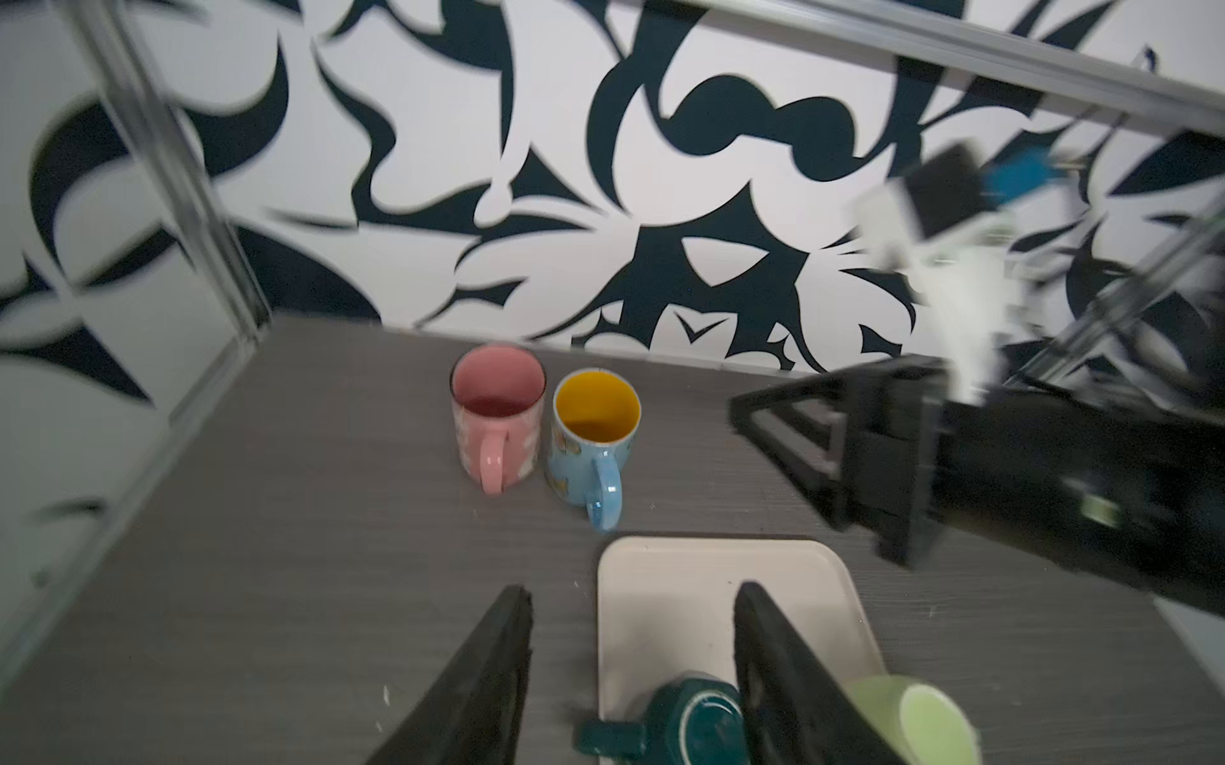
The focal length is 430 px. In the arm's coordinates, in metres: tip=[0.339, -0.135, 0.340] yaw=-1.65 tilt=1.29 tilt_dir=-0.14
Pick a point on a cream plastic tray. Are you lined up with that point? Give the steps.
Cream plastic tray: pixel (795, 597)
Spot straight below the gripper: below the picture
Offset right in the picture ≈ 0.245 m
Offset up in the picture ≈ 0.132 m
Picture right, in the arm's axes = (cos(yaw), sin(yaw)) = (cos(-1.65), sin(-1.65)) = (-0.079, -0.997)
Picture up, in the arm's axes = (-sin(yaw), cos(yaw)) = (0.997, -0.079)
Move = offset right × picture right + offset up × picture up = 0.245 × (-0.079, -0.997) + 0.132 × (0.997, -0.079) = (0.112, -0.255) m
Goal = tip + move = (0.339, -0.135) + (0.112, -0.255) = (0.451, -0.390) m
Distance to move = √(0.112² + (-0.255)²) = 0.279 m
Lined up (within 0.02 m)? 0.279 ≥ 0.02, so no
